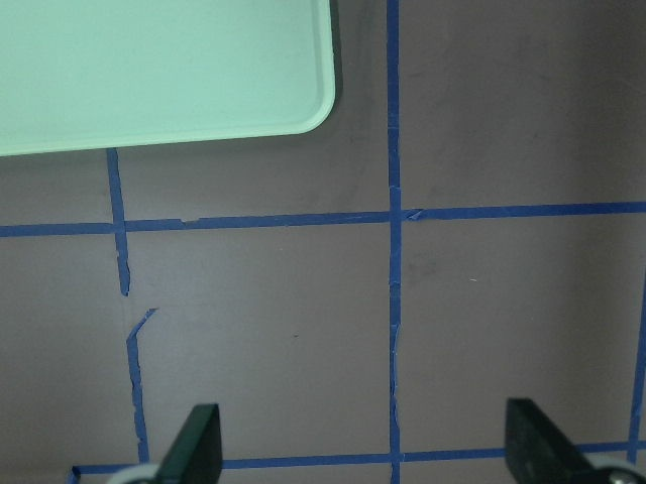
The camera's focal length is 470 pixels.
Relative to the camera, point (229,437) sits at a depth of 455 mm.
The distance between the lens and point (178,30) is 383 mm.
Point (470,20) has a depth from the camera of 390 mm.
